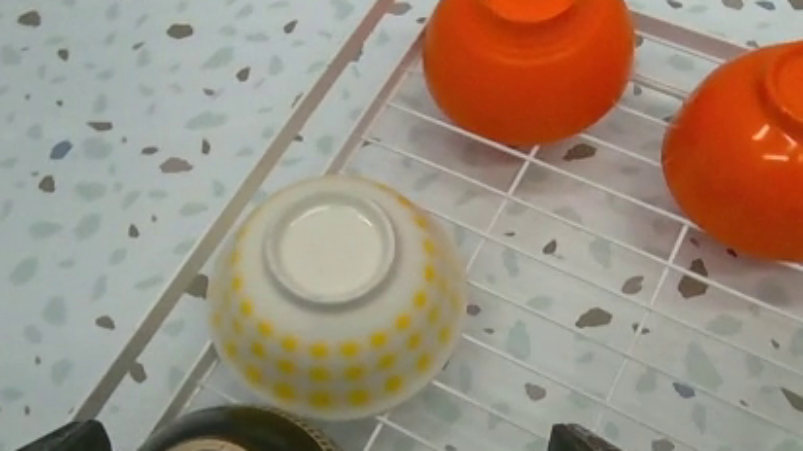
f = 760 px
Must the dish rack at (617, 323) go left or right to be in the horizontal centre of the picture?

left

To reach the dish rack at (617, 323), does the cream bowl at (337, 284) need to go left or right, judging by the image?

right

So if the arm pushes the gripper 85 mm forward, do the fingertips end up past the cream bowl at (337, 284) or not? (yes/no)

no

